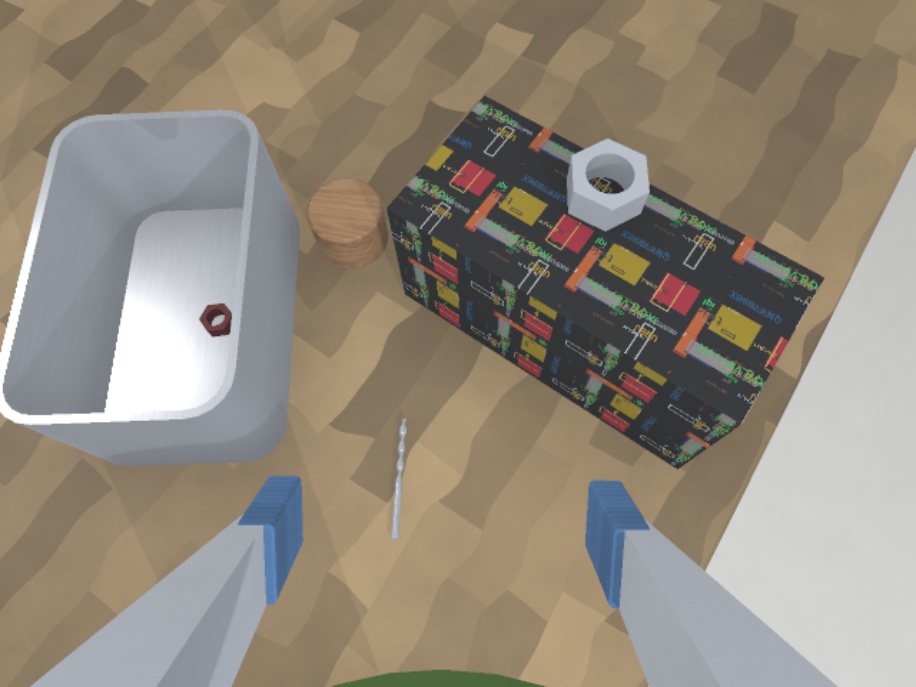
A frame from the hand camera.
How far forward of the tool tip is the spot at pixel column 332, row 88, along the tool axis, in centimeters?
Approximately 31 cm.

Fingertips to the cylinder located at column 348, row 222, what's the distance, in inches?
Approximately 9 in.

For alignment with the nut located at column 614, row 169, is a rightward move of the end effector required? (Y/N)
Y.

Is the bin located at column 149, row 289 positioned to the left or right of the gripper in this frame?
Left, judging by the image.

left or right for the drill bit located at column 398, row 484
Left!

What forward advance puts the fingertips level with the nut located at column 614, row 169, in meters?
About 0.15 m along the axis.

